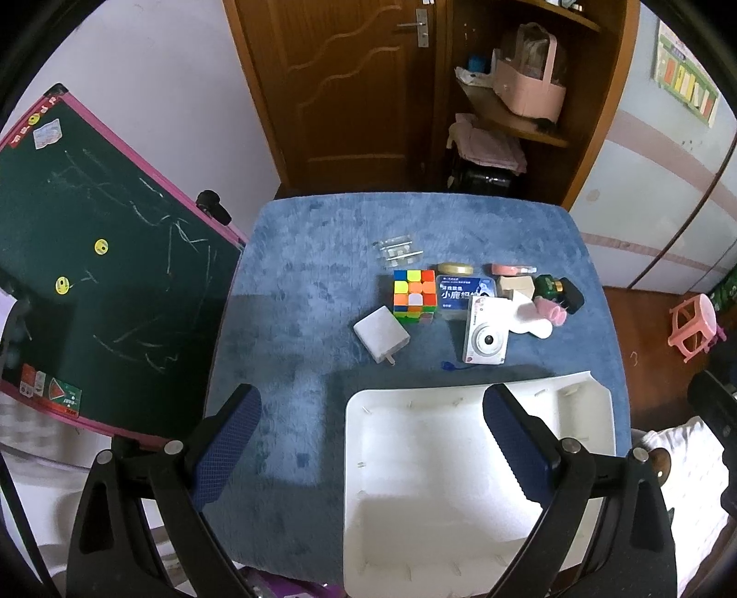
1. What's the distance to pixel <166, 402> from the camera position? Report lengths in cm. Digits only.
39.2
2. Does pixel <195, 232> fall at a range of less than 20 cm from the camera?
No
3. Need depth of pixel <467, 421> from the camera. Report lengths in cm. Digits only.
31.0
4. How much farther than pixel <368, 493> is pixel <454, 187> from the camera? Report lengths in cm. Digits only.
77.6
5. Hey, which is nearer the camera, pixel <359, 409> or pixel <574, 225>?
pixel <359, 409>
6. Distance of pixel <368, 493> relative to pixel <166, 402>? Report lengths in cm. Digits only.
38.5
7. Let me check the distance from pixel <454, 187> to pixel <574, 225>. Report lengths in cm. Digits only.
70.0
